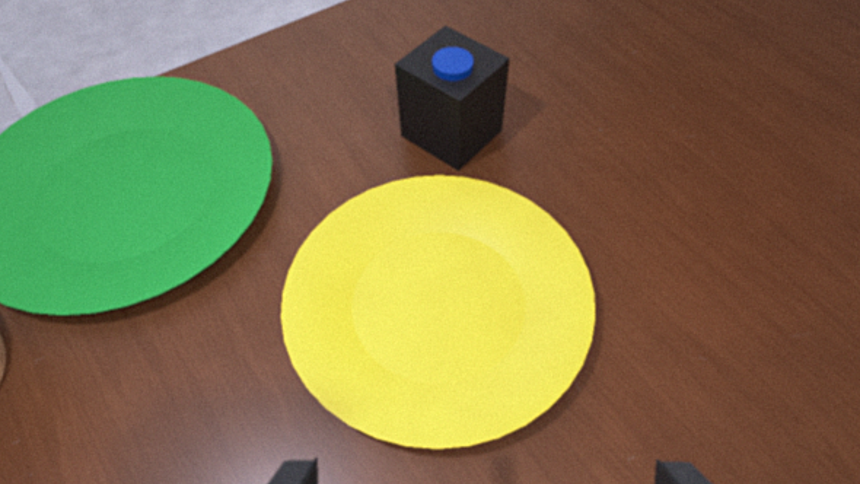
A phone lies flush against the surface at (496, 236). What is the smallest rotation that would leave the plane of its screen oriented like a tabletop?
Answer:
20°.
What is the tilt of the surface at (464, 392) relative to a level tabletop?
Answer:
20°.
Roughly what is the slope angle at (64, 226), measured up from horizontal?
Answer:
0°.
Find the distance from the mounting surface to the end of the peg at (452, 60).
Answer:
0.6 centimeters.
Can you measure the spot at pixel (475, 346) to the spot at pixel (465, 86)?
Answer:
19.3 centimeters.
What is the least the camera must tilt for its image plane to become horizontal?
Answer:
36°.
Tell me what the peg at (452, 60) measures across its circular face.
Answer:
3.1 centimeters.
